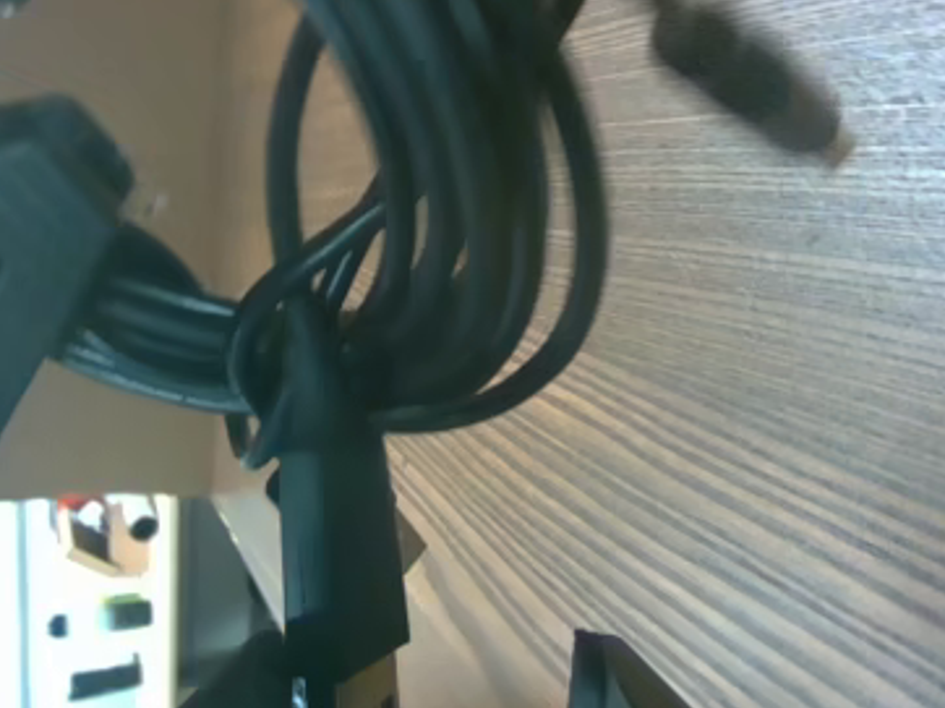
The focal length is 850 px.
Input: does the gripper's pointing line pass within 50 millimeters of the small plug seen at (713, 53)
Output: No
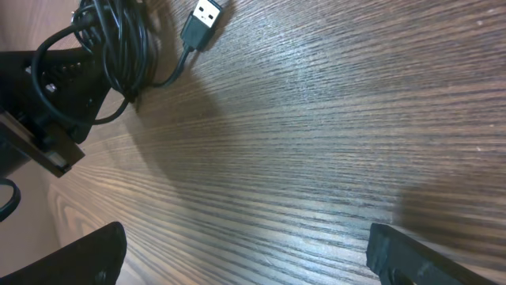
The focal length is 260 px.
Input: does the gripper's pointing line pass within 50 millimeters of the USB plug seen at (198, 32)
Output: No
